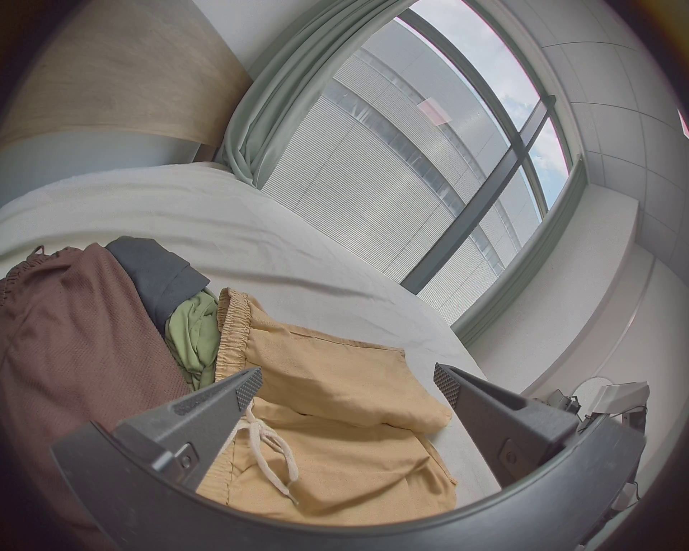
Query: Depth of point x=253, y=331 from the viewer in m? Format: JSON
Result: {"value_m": 0.189}
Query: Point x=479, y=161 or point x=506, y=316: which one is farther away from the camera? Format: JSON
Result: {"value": "point x=506, y=316"}
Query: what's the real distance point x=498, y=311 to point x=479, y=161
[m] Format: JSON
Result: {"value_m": 1.444}
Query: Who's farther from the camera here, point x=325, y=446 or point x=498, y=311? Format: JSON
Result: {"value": "point x=498, y=311"}
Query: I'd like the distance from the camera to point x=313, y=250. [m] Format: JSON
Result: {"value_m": 0.709}
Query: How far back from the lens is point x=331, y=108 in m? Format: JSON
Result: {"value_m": 0.823}
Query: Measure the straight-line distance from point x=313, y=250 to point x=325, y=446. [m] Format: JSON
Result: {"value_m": 0.626}
